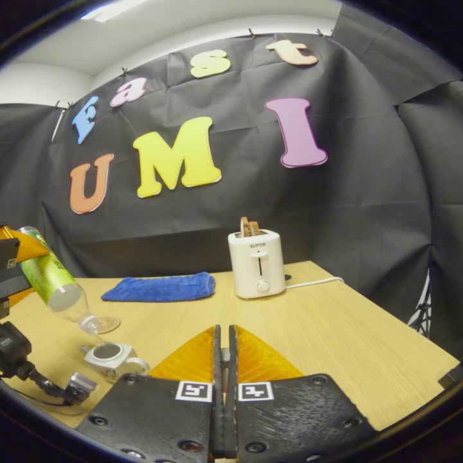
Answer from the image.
> Could you tell me how far apart the white toaster at (256, 263) and the folded blue cloth at (159, 287) really are, in metres? A rough figure will do.
approximately 0.32 meters
> Tell me: the wooden table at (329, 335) or the folded blue cloth, which is nearer the camera?
the wooden table
> What does the white toaster measure across, in metres? A rough figure will do.
approximately 0.12 meters
> So how far away from us is the white toaster in this picture, in metres? A rough figure will do.
approximately 0.46 meters
